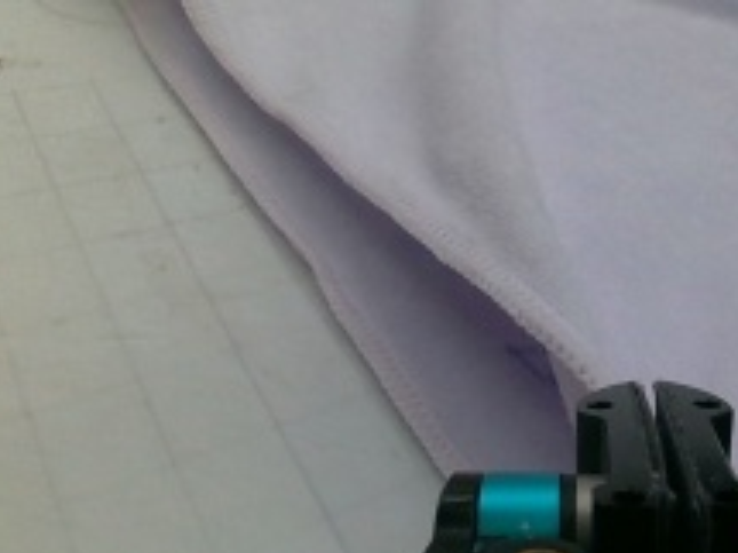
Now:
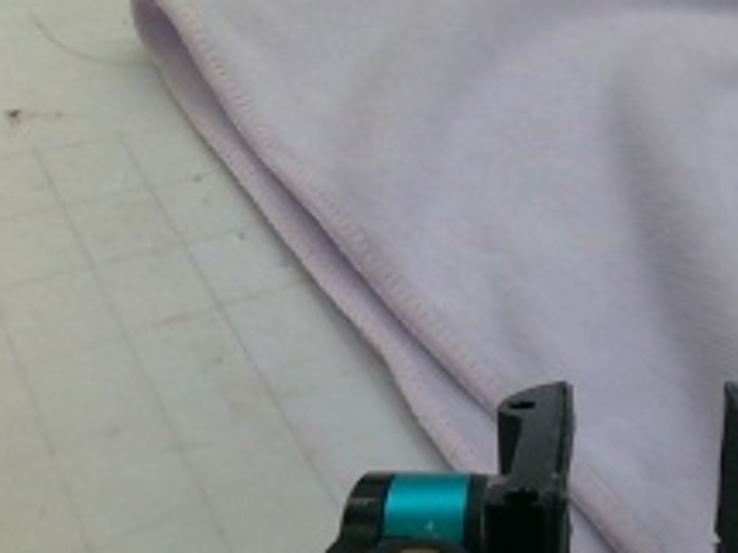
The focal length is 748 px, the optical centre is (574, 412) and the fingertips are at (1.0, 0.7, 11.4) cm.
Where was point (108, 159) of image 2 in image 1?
[79, 101]
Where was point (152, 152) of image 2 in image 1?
[121, 97]
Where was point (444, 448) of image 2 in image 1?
[356, 336]
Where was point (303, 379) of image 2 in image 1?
[239, 285]
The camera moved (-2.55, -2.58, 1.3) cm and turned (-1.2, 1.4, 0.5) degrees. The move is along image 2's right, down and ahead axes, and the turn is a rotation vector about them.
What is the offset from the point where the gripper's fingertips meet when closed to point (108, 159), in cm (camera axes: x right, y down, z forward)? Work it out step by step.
Match in image 1: (79, 101)
Lens distortion: small
Without the rotation = (79, 101) rotated by (1.2, -1.4, -0.5) degrees = (45, 82)
Disparity in y = 82 − 159 = -77 px
Pixels from centre = 82 − 412 = -330 px
Depth = (focal length × move down − pixels from centre × move ahead) / disparity = (748 × (-2.58) − (-330) × 1.3) / (-77) = (-1929.84 − (-429)) / (-77) = -1500.84 / (-77) = 19.5 cm
Right of the camera ≈ -12.3 cm
Down from the camera ≈ -6.7 cm
Offset = (right, down, depth) − fingertips = (-12.3, -6.7, 19.5) − (1.0, 0.7, 11.4) = (-13.3, -7.4, 8.1) cm
Would the fingertips close on that exact spot? no
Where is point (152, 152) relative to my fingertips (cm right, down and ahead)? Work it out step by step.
Match in image 1: (121, 97)
Lens distortion: small
Without the rotation = (121, 97) rotated by (1.2, -1.4, -0.5) degrees = (88, 77)
Disparity in y = 77 − 152 = -75 px
Pixels from centre = 77 − 412 = -335 px
Depth = (focal length × move down − pixels from centre × move ahead) / disparity = (748 × (-2.58) − (-335) × 1.3) / (-75) = (-1929.84 − (-435.5)) / (-75) = -1494.34 / (-75) = 19.9 cm
Right of the camera = (x − centre x) × depth / focal length = (152 − 574) × 19.9 / 748 = -11.2 cm
Down from the camera = (y − centre y) × depth / focal length = (152 − 412) × 19.9 / 748 = -6.9 cm
Offset = (right, down, depth) − fingertips = (-11.2, -6.9, 19.9) − (1.0, 0.7, 11.4) = (-12.2, -7.6, 8.5) cm
Would the fingertips close on that exact spot? no
